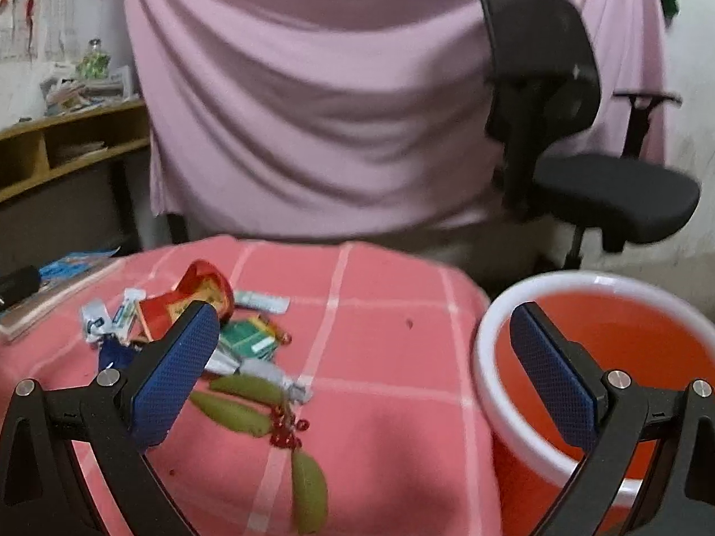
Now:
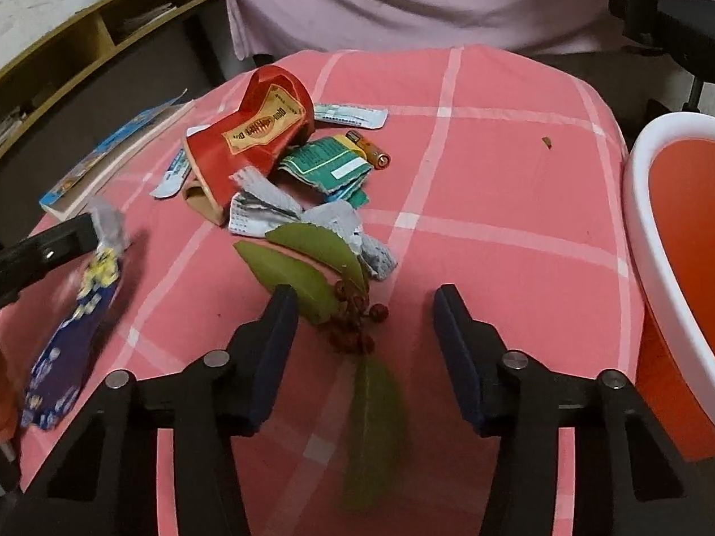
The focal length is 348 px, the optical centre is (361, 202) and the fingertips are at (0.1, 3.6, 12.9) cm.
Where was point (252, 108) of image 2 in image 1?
[188, 291]
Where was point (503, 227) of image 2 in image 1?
[373, 384]
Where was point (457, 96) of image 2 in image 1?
[343, 290]
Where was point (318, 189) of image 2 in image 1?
[242, 358]
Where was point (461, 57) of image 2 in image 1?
[348, 257]
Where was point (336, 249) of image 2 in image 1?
[266, 389]
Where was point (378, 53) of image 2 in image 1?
[283, 247]
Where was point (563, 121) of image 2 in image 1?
[424, 305]
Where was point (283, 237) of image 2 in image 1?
[223, 385]
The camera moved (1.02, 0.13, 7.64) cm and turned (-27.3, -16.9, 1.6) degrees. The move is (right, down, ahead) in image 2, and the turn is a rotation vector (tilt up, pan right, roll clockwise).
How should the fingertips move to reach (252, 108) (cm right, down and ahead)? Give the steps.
Same point in image 1: (188, 291)
Lens distortion: too large to triangulate
Depth by eye ~ 19.0 cm
Right of the camera ~ -6.3 cm
Down from the camera ~ -5.4 cm
Offset = (right, down, depth) - fingertips = (-6.3, -5.4, 19.0) - (0.1, 3.6, 12.9) = (-6.4, -9.0, 6.1) cm
Would closing now pinch that exact spot? no
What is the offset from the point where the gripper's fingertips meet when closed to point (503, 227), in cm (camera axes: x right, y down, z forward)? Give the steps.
Same point in image 1: (373, 384)
Lens distortion: too large to triangulate
Depth by eye ~ 14.5 cm
Right of the camera ~ 6.3 cm
Down from the camera ~ 1.1 cm
Offset = (right, down, depth) - fingertips = (6.3, 1.1, 14.5) - (0.1, 3.6, 12.9) = (6.2, -2.5, 1.6) cm
Would closing now pinch that exact spot? no
